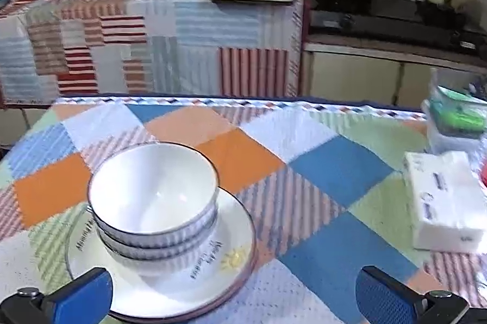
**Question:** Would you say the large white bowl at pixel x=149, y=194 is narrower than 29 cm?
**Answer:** yes

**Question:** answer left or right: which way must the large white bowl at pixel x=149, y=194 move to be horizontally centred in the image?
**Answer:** right

